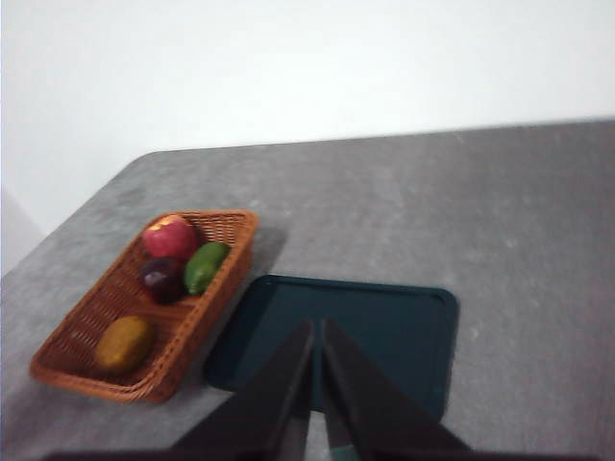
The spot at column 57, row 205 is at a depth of 132 cm.
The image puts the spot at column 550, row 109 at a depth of 68 cm.
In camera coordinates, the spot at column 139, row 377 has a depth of 50 cm.
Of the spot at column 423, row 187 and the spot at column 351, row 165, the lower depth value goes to the spot at column 423, row 187.
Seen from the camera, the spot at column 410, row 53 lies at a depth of 70 cm.
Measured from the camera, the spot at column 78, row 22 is 86 cm away.
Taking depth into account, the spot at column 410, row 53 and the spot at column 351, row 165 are 20 cm apart.
